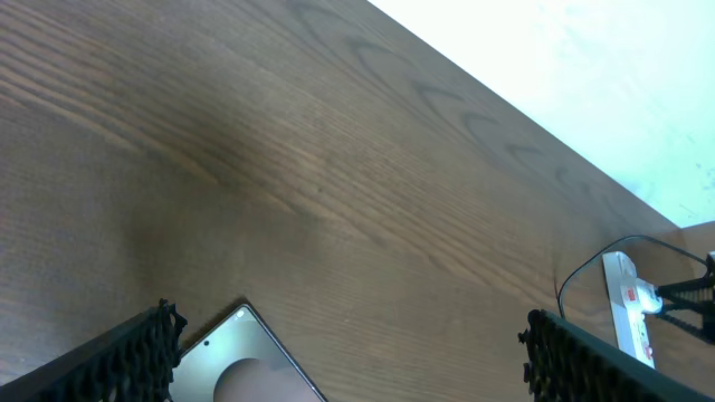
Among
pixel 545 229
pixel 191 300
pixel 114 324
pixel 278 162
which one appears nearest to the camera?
pixel 114 324

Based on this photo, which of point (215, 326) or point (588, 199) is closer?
point (215, 326)

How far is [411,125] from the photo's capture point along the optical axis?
1.570 feet

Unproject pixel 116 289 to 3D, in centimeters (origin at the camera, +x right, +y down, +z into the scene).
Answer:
(-16.9, 6.1, 24.9)

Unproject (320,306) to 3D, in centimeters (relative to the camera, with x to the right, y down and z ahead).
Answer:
(-3.6, 9.5, 32.6)

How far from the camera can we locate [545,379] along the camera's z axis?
8.6 centimetres

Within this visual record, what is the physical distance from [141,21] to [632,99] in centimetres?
72.5

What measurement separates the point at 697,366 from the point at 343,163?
2.811 feet

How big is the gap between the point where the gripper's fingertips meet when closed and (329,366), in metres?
0.24

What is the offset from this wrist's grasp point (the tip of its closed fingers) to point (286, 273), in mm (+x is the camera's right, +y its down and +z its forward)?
(-64, 30, 225)

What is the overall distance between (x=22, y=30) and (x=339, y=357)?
0.36 meters

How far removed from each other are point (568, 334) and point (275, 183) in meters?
0.30

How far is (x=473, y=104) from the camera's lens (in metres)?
0.58

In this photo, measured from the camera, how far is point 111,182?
0.27 m

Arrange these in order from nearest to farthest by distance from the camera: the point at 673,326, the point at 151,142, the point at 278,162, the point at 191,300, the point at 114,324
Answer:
the point at 114,324
the point at 191,300
the point at 151,142
the point at 278,162
the point at 673,326

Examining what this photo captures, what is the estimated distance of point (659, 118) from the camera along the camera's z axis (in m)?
0.64

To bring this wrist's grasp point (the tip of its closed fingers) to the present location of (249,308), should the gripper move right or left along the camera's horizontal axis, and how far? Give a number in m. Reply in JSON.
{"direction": "left", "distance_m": 0.087}

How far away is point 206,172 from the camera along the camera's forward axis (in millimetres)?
309

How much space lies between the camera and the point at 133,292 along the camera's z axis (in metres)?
0.25

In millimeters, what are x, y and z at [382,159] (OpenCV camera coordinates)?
(26, -50, 430)

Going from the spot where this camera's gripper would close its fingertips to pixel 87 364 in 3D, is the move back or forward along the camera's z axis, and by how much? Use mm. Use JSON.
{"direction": "back", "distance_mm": 29}

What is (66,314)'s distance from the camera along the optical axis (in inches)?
9.07

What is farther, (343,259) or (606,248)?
(606,248)

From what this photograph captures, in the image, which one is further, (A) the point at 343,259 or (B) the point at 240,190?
(A) the point at 343,259

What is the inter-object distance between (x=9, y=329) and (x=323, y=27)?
16.02 inches

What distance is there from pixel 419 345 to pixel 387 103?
29.1 cm

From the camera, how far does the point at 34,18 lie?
275 mm
